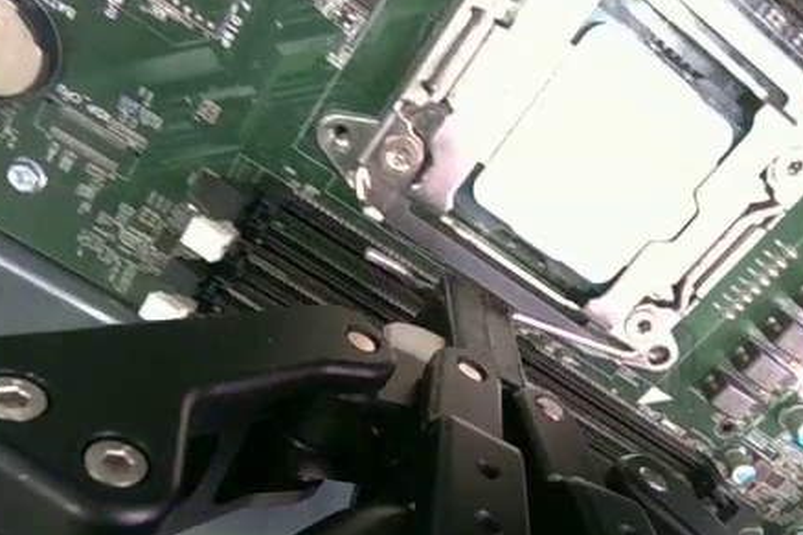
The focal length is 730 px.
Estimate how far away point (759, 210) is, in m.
0.162
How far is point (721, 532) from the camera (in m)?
0.111
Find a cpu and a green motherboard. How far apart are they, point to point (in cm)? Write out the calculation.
Cpu: pixel (609, 133), depth ≈ 15.0 cm
Green motherboard: pixel (214, 52), depth ≈ 15.0 cm
Gap in the image plane ≈ 8.3 cm
Depth gap = 15.0 − 15.0 = 0.0 cm
Total distance = √(gap in the image plane² + depth gap²) = √(8.3² + 0.0²) = 8.3 cm
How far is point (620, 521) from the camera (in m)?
0.095
